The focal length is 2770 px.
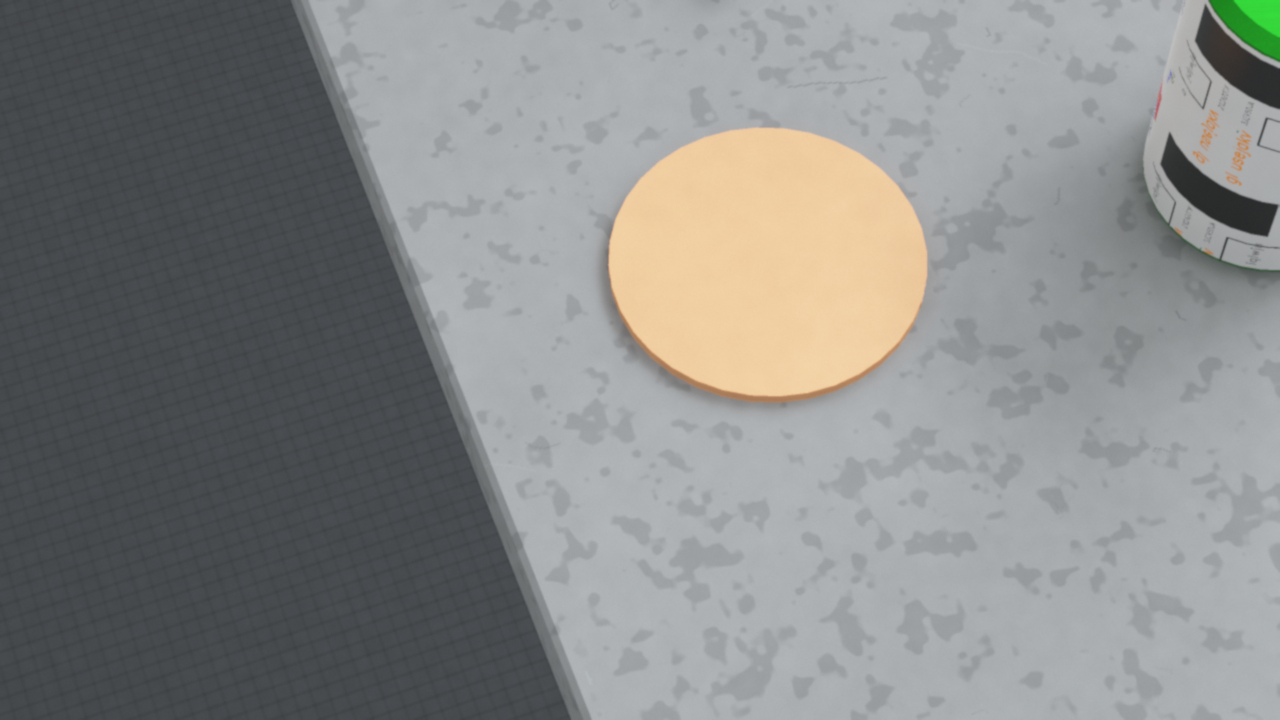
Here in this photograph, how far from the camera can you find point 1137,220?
2.845 feet

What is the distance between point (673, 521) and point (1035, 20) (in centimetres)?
22.0

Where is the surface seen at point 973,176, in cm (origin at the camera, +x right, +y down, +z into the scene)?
(10.6, -5.8, 87.6)

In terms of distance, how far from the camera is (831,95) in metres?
0.892

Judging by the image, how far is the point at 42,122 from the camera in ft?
6.542

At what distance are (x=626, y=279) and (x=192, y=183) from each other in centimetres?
116.3

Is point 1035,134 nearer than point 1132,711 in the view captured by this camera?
No

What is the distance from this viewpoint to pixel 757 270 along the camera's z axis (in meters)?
0.853

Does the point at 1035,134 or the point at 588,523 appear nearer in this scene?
the point at 588,523

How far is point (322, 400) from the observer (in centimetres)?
187.6

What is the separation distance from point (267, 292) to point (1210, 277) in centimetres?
114.9

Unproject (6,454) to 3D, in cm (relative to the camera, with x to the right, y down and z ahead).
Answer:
(-42.5, 6.3, 185.5)

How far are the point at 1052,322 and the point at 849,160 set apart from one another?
0.274ft

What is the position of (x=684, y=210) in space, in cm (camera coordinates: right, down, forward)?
(1.4, -4.7, 86.4)

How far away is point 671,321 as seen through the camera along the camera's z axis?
33.22 inches

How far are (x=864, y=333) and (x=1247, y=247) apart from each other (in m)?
0.120

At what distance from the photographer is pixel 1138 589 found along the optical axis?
2.631 feet

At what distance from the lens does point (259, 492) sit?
1840 mm

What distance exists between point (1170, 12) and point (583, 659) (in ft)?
0.984

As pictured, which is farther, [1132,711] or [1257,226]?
[1257,226]

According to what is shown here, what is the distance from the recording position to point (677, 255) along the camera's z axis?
85.6 cm
